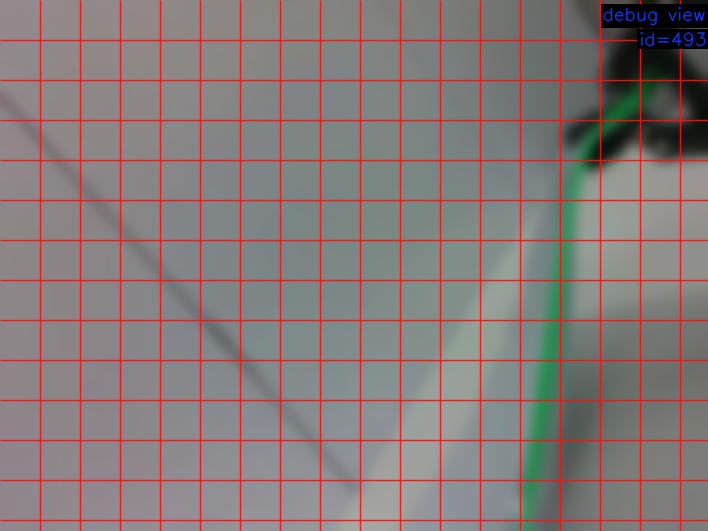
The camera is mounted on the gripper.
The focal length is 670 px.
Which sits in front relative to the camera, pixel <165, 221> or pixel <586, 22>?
Pixel <165, 221>, it seems.
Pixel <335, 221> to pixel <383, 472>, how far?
Straight line: 21.0 centimeters.
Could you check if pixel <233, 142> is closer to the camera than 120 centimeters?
yes
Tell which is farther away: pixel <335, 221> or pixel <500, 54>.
Pixel <500, 54> is deeper.
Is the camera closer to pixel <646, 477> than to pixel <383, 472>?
yes
